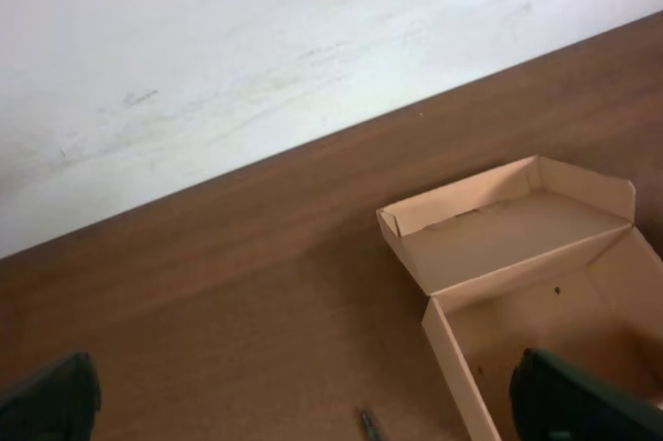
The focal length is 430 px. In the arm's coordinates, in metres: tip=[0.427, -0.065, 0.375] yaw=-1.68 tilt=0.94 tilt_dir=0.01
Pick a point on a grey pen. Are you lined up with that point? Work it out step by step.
Grey pen: pixel (372, 433)
Where the gripper would land, going straight down: (372, 425)
Gap right in the image ≈ 0.000 m
Gap up in the image ≈ -0.007 m
Image right, in the arm's axes = (cos(yaw), sin(yaw)) = (cos(-1.68), sin(-1.68)) = (-0.109, -0.994)
Image up, in the arm's axes = (-sin(yaw), cos(yaw)) = (0.994, -0.109)
Move = gap right * image right + gap up * image up = 0.000 * (-0.109, -0.994) + (-0.007) * (0.994, -0.109) = (-0.007, 0.001) m
Goal = tip + move = (0.427, -0.065) + (-0.007, 0.001) = (0.420, -0.064) m
Distance to move = sqrt((-0.007)^2 + 0.001^2) = 0.007 m
Lined up (within 0.02 m)? 0.007 < 0.02, so yes
